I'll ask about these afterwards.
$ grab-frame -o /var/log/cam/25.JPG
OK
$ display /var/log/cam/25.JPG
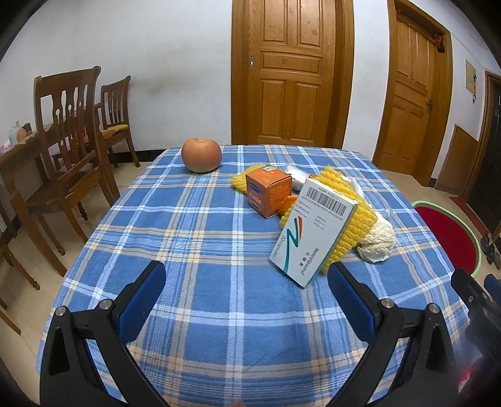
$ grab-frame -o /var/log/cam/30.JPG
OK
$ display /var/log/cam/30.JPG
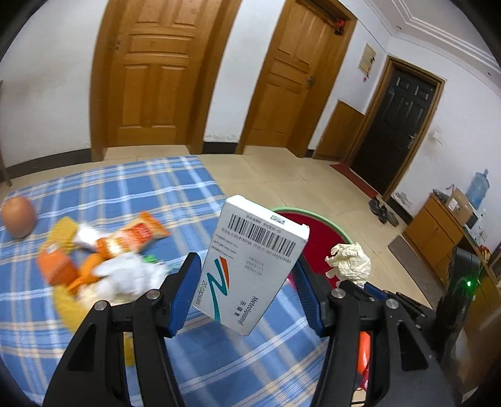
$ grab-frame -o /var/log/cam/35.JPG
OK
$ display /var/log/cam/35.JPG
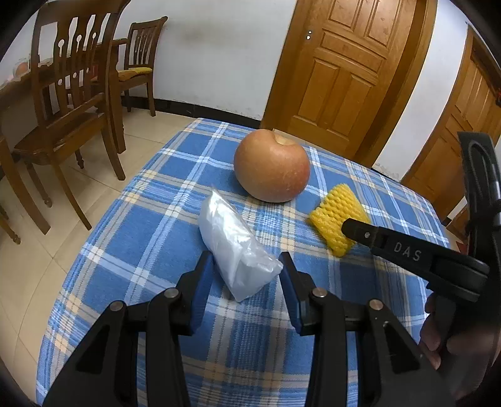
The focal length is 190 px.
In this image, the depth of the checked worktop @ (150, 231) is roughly 145 millimetres.
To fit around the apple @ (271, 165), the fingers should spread 72 millimetres.
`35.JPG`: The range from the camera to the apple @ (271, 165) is 156 millimetres.
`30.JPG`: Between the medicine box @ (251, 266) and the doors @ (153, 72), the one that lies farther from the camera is the doors.
